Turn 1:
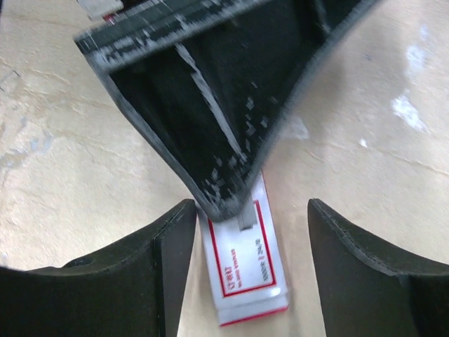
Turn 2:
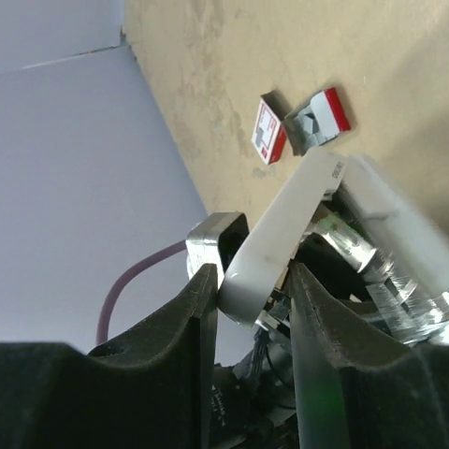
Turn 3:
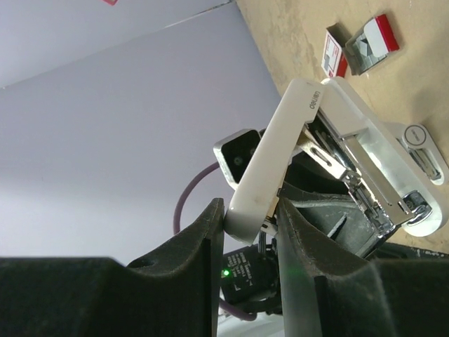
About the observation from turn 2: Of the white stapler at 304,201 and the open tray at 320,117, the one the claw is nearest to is the white stapler.
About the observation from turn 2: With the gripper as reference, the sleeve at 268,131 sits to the right.
